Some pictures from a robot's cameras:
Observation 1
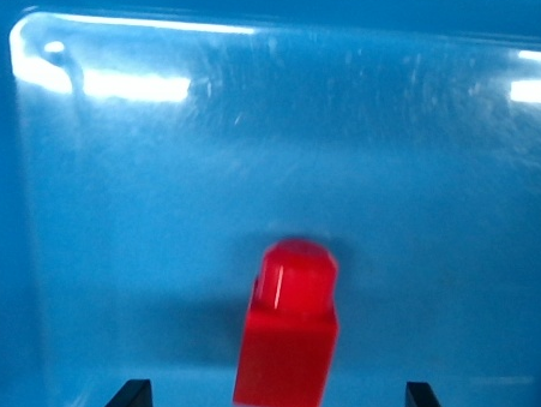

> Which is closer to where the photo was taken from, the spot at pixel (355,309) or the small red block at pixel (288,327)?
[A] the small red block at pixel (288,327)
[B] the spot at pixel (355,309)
A
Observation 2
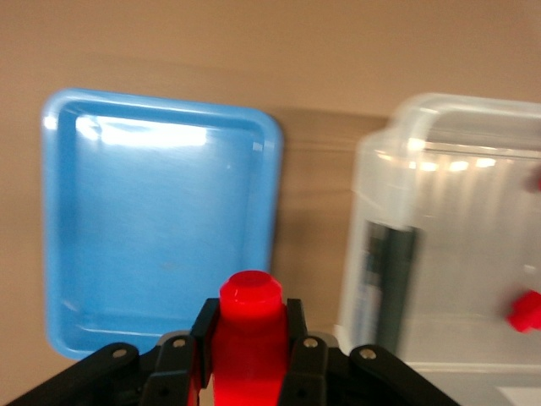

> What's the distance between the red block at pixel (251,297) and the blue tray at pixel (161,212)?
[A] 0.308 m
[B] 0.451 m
A
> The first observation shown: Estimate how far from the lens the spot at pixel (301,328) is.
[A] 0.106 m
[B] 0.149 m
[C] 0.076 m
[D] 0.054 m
B
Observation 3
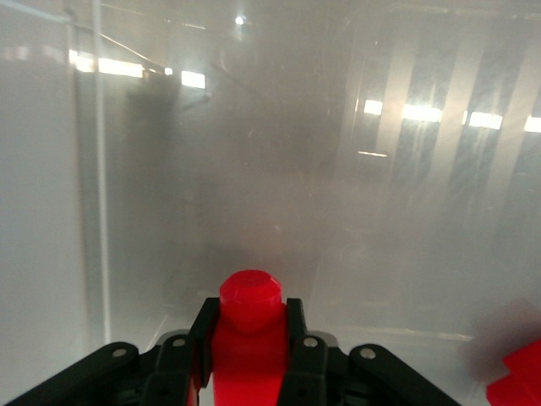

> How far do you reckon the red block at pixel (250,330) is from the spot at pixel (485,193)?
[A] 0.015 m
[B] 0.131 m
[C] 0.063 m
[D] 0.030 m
B
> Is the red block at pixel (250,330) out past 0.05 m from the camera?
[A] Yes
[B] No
A
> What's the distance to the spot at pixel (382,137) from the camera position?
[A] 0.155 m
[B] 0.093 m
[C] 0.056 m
A
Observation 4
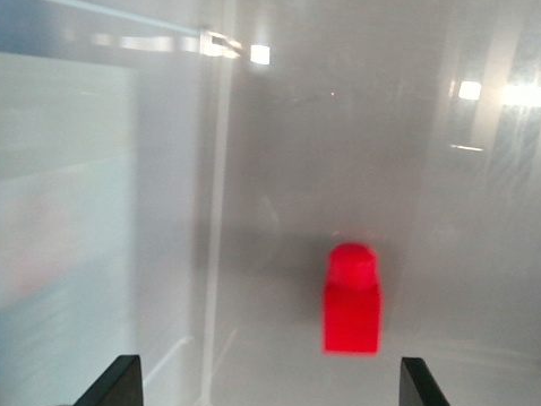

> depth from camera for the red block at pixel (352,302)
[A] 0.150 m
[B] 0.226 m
B
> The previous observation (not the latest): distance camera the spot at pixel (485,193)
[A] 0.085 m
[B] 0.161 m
B
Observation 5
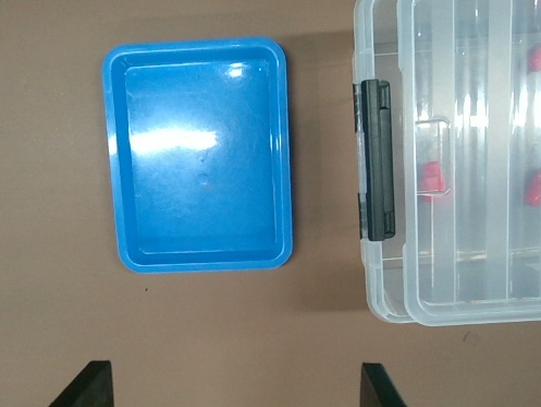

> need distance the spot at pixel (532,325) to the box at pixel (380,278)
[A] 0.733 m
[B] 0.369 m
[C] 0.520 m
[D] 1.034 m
B
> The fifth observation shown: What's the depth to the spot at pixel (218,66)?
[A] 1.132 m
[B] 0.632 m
B
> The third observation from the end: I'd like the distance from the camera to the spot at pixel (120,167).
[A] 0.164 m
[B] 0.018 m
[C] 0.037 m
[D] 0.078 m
A
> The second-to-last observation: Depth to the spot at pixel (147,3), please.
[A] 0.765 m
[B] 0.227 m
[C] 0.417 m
B
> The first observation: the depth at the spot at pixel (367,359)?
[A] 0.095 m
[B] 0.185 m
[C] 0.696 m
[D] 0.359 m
B
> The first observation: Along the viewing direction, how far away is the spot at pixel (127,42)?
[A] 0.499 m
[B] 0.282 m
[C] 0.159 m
C
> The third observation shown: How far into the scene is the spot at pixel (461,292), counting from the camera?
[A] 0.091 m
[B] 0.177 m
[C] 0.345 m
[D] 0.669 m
B
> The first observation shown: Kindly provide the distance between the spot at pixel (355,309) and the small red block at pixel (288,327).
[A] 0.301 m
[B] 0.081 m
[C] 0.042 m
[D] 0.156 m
C
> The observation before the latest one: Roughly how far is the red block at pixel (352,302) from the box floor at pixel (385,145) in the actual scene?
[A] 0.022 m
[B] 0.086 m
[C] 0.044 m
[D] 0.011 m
B
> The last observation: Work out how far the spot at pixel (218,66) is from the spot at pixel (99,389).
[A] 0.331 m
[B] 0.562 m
B
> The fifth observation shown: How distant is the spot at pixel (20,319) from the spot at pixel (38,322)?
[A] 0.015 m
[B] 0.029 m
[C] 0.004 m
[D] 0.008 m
B
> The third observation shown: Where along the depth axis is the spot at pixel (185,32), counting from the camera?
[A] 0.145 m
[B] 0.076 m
A
